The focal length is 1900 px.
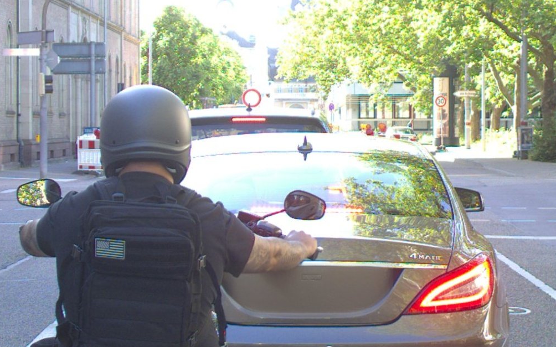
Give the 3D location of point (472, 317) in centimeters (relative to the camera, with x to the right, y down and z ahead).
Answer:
(83, 61, 804)

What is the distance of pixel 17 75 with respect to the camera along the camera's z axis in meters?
57.5

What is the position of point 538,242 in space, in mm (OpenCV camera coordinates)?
(3250, 862, 23661)

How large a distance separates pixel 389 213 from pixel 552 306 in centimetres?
720

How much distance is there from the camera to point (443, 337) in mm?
7981

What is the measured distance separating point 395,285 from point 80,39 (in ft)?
189

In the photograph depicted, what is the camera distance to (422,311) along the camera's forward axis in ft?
26.1

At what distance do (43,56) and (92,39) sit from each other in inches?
164

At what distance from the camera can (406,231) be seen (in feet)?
26.7

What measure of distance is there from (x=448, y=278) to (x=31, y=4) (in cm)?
5319

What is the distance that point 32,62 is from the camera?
197ft

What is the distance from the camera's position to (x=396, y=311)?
7.91 m

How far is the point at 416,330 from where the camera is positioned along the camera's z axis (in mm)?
7998

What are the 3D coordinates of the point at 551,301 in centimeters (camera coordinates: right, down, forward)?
(230, 107, 1592)

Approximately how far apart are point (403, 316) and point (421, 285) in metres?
0.15

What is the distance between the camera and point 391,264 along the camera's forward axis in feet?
26.3

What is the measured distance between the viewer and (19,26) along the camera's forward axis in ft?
189
